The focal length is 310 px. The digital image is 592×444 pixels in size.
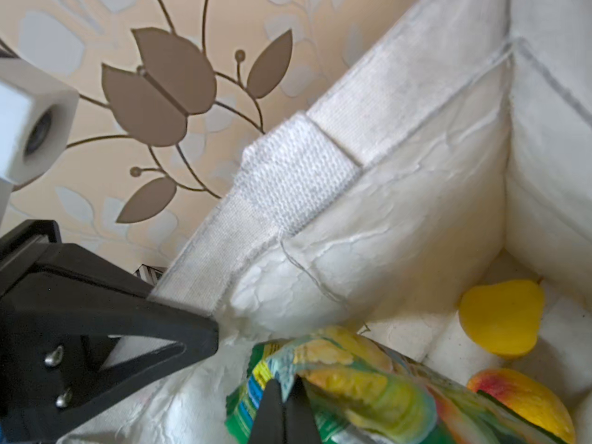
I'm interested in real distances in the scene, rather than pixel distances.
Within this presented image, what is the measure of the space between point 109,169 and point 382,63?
469mm

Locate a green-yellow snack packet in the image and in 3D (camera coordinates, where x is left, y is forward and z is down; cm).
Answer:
(383, 399), at (-2.5, 9.3, 4.8)

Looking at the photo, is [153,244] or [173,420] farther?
[153,244]

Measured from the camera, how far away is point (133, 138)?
1.466 ft

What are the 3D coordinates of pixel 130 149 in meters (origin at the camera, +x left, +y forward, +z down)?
(0.246, 0.454, -0.100)

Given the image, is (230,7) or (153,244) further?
(153,244)

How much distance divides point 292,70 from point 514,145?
0.447 meters

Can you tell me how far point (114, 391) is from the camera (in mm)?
129

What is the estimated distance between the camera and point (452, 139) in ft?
0.394

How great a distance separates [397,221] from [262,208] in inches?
2.54

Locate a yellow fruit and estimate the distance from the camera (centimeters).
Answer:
[501, 318], 26.7 centimeters

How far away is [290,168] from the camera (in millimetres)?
116

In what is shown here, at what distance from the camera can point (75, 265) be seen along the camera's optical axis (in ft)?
0.431

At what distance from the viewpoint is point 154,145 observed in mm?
469

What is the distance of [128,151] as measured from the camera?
1.485ft

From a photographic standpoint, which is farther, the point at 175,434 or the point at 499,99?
the point at 175,434

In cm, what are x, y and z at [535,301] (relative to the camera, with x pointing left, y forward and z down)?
(-19.3, 26.1, 6.0)

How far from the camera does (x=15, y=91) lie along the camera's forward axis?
3.68 inches

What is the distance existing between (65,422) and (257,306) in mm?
89
